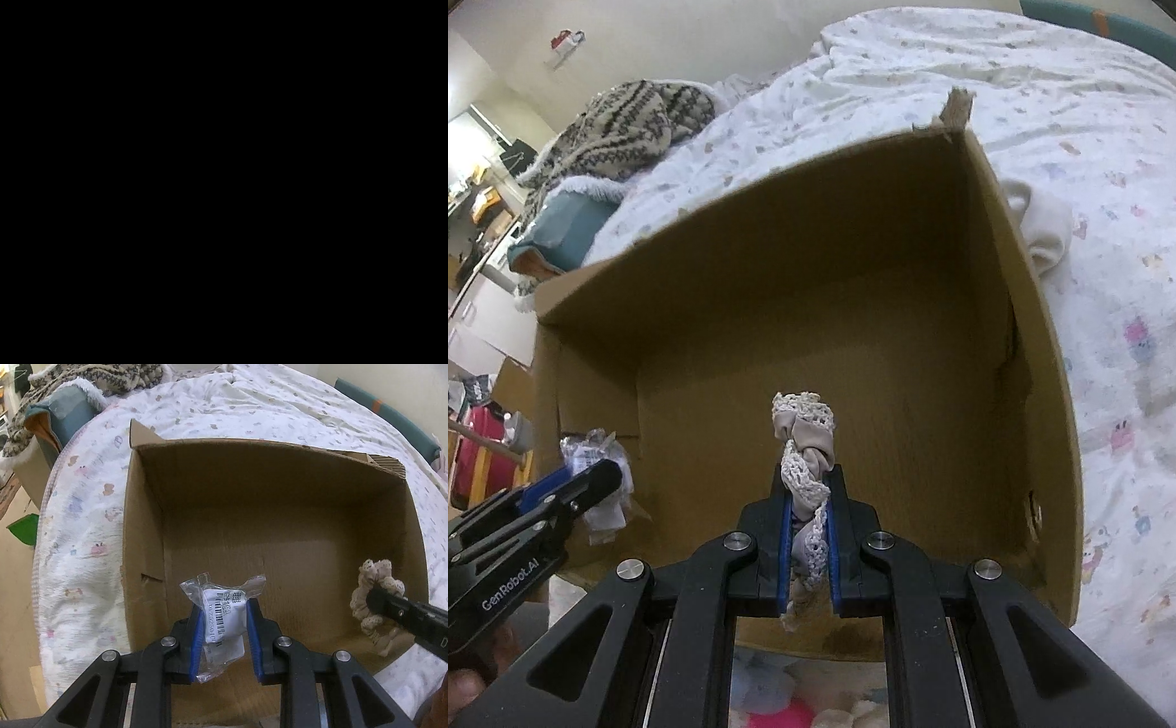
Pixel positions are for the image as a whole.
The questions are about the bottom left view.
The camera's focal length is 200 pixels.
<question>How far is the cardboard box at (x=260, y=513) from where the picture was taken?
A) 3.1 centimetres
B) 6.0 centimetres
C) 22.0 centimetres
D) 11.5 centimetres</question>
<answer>C</answer>
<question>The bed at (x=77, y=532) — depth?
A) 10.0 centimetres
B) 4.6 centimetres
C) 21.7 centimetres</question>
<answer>C</answer>
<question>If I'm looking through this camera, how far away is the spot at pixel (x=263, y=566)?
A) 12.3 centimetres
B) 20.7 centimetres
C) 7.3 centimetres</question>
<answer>B</answer>
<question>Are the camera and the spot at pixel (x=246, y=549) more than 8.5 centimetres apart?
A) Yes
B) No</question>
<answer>A</answer>
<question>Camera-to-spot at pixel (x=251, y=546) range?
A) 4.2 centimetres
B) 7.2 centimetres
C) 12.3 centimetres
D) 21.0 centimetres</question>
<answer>D</answer>
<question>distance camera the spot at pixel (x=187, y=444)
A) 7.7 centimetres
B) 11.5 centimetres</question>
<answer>B</answer>
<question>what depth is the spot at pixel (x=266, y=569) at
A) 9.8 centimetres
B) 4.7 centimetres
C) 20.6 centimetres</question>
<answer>C</answer>
